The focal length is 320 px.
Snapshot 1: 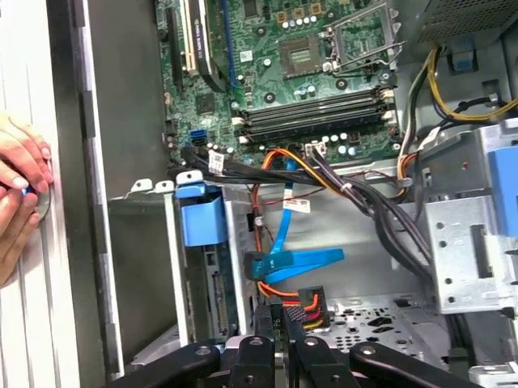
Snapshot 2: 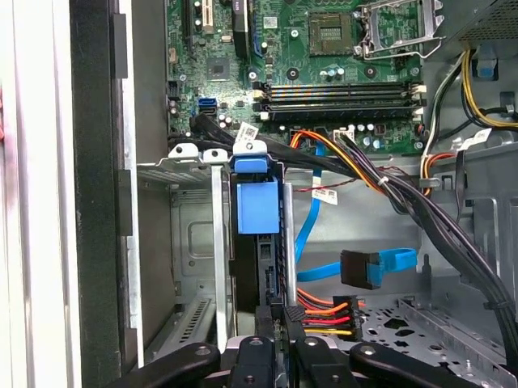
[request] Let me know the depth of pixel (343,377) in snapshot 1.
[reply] It's about 0.089 m away.
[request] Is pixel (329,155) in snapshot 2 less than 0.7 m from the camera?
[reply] Yes
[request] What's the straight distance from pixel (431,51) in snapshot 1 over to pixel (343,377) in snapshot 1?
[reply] Approximately 0.322 m.
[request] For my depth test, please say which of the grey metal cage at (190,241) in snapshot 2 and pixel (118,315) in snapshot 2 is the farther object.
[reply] The grey metal cage at (190,241) in snapshot 2, I'd say.
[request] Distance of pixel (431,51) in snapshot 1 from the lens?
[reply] Approximately 0.306 m.
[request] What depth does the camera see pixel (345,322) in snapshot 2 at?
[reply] 0.174 m.
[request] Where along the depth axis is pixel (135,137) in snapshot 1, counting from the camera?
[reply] The depth is 0.277 m.
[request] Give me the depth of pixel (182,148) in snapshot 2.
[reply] Somewhere near 0.165 m.
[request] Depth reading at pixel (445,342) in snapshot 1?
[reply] About 0.221 m.
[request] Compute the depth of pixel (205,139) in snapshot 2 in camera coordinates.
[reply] The depth is 0.257 m.
